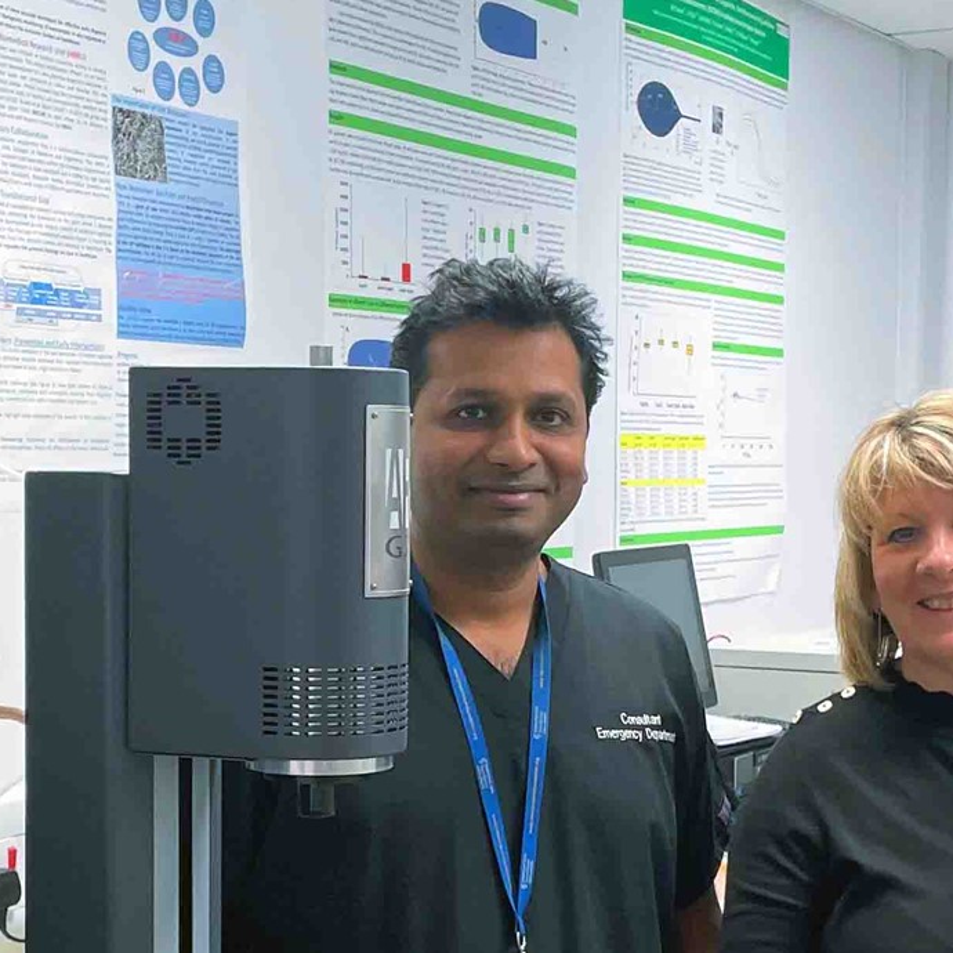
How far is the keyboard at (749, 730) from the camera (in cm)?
334.8
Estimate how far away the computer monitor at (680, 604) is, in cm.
348.6
